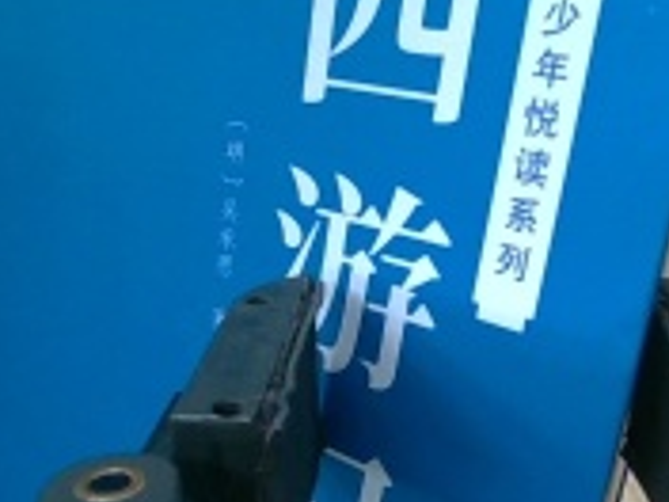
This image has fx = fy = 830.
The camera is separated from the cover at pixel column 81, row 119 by 11.6 cm.
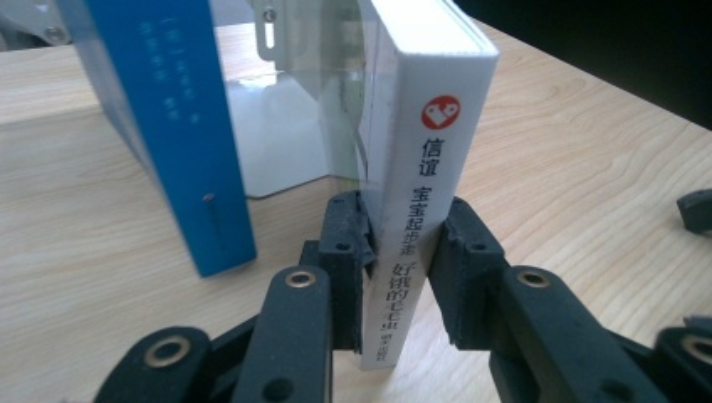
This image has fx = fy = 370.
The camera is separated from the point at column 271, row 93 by 28.4 cm.
